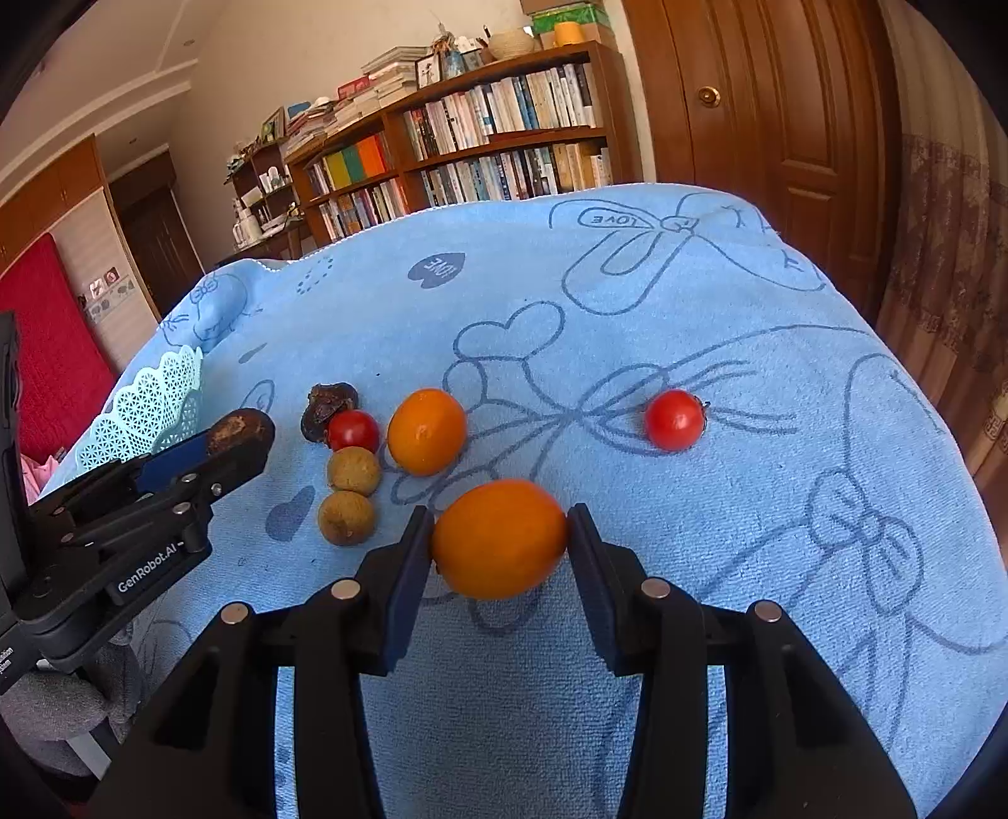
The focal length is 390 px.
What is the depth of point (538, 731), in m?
0.10
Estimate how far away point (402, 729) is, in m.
0.10
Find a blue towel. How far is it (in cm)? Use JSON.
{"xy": [824, 493], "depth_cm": 12.3}
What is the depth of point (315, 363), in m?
0.29
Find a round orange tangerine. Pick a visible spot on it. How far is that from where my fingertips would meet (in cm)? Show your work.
Where the fingertips would meet: at (503, 522), depth ≈ 12.9 cm
Round orange tangerine: at (498, 541), depth ≈ 10.6 cm
Ahead = object depth − fingertip depth = 10.6 − 12.9 = -2.3 cm
Right of the fingertips ≈ -0.2 cm
Down from the fingertips ≈ -0.1 cm
Total distance = √(ahead² + right² + down²) = √((-2.3)² + (-0.2)² + (-0.1)²) = 2.3 cm
